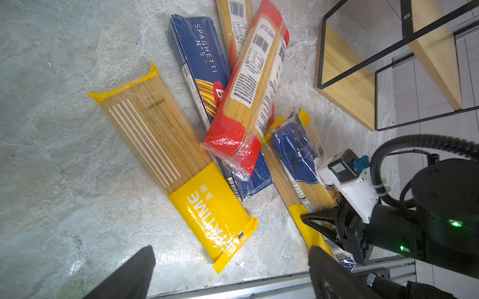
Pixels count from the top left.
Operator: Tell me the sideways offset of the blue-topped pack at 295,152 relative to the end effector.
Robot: 9.4 cm to the right
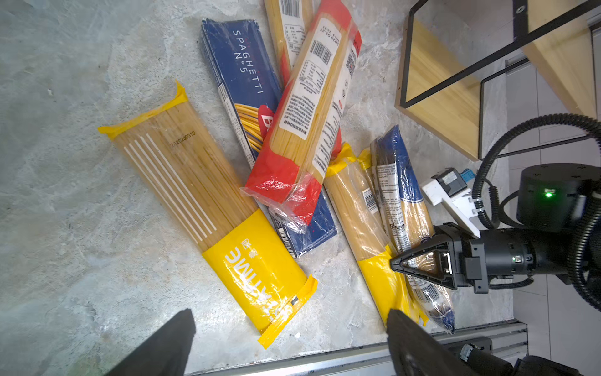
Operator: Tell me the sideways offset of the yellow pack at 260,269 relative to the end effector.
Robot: 3.6 cm to the left
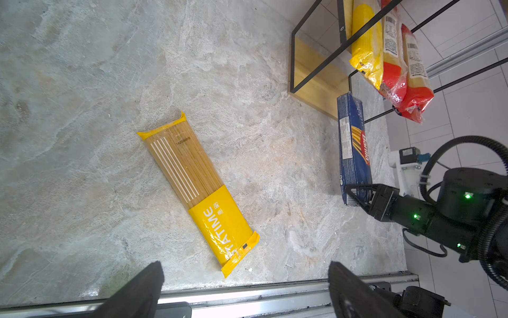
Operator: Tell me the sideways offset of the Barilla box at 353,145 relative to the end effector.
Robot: 25.5 cm to the right
